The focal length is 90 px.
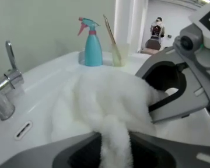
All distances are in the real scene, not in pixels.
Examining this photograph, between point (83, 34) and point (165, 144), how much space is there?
0.713 m

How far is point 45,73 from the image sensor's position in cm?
26.6

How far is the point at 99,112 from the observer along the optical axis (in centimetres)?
10.3

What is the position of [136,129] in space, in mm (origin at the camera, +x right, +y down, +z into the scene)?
(39, 57, 97)

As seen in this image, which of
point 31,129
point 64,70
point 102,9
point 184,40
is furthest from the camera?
point 102,9

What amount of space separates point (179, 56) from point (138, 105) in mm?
81

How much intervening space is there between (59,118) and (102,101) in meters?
0.064

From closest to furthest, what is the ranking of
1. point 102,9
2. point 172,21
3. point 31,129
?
point 31,129 < point 102,9 < point 172,21

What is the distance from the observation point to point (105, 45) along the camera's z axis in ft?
3.127

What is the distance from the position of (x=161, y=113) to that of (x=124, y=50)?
0.330 m

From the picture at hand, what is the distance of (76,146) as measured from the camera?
0.065 metres

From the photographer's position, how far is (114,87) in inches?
4.21

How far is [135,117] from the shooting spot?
10.0 centimetres

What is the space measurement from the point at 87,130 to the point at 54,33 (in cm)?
50.1

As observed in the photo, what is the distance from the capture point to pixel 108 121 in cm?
9.7

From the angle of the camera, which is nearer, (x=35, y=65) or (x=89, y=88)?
(x=89, y=88)

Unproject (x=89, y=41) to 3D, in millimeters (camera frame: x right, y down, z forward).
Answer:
(-64, -176, 340)

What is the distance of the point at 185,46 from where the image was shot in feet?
0.246

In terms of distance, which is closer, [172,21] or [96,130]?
[96,130]

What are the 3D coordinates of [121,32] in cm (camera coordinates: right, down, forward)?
(22.1, -70.3, 110.4)

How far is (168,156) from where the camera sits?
4.3 cm

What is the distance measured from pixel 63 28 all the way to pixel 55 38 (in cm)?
8.1

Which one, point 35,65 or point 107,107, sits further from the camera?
point 35,65
